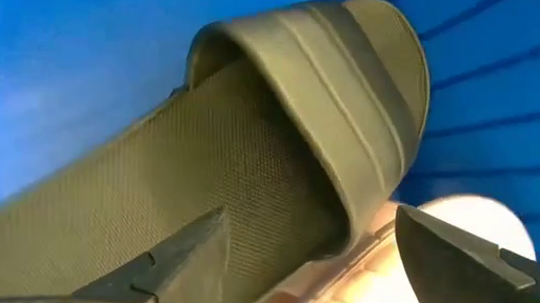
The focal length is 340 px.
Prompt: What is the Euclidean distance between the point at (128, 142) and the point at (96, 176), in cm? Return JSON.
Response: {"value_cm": 2.4}

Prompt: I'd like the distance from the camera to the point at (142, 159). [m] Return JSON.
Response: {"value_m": 0.186}

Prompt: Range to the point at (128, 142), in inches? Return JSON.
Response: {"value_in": 7.3}

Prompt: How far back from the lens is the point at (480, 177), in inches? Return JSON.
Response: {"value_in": 8.5}

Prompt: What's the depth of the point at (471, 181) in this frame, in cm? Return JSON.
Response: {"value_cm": 22.3}

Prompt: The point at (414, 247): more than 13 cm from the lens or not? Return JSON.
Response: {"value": false}

